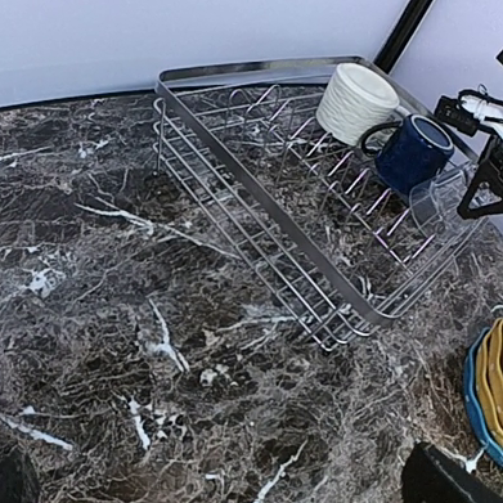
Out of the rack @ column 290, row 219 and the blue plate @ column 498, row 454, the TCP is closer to the rack.
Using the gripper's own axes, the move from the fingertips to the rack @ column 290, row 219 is 0.054 m to the right, 0.028 m down and 0.241 m forward.
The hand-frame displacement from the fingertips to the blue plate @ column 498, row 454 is 0.293 m to the right, 0.256 m down and 0.175 m forward.
